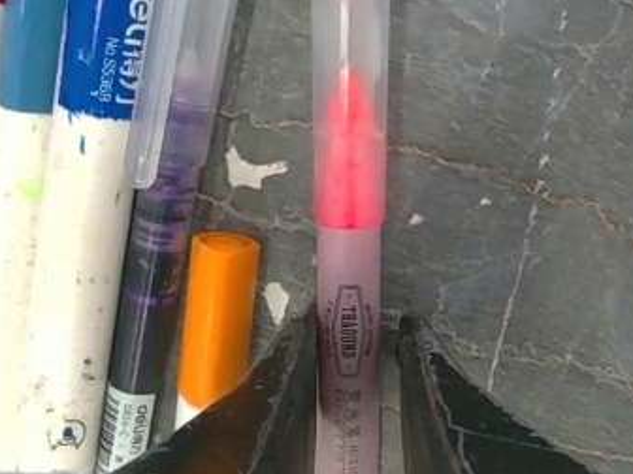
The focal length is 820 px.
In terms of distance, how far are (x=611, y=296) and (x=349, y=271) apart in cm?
4.8

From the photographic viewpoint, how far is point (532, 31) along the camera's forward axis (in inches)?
5.31

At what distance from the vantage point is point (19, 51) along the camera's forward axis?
0.444ft

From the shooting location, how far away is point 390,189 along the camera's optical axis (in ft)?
0.47

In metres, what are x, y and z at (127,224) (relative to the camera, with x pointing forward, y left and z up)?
(0.145, 0.033, 0.002)

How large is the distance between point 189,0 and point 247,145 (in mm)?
27

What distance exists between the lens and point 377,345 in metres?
0.15

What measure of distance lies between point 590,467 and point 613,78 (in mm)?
75

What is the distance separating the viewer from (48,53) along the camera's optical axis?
136mm

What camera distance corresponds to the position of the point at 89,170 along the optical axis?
13.6 centimetres

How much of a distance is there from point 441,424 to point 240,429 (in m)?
0.02

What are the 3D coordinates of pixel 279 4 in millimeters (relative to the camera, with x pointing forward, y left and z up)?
(139, 6, 39)

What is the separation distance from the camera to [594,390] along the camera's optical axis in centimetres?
15.0

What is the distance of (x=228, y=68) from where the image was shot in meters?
0.14

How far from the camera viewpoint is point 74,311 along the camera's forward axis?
14.3 cm

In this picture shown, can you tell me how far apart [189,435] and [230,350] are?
0.06 m

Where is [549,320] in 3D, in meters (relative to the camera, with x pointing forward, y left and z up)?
(0.148, -0.043, -0.015)

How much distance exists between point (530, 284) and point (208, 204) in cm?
6.1
